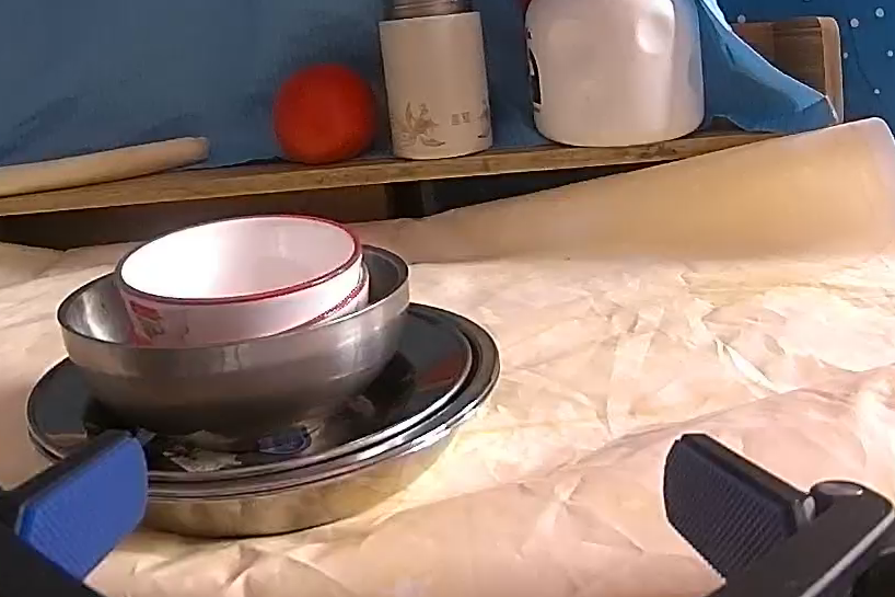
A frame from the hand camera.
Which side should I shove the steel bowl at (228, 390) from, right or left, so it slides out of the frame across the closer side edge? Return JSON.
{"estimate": "right"}

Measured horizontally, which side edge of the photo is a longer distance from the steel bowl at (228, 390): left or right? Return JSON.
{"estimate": "right"}

